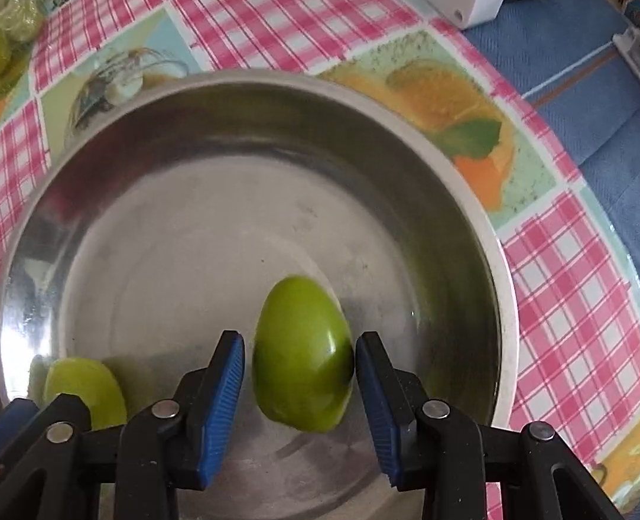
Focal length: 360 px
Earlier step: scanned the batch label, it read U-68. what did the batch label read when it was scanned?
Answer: U-68
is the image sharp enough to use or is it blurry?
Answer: fairly sharp, usable
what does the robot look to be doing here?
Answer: picking or placing green produce
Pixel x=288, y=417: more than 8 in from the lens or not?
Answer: No.
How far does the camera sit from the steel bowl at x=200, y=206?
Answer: About 6.4 in.
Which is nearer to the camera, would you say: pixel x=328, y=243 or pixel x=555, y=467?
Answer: Pixel x=555, y=467.
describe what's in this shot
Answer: A black gripper with blue pads is around a green oval fruit or vegetable over a round metal bowl, on a pink checked tablecloth with fruit prints.
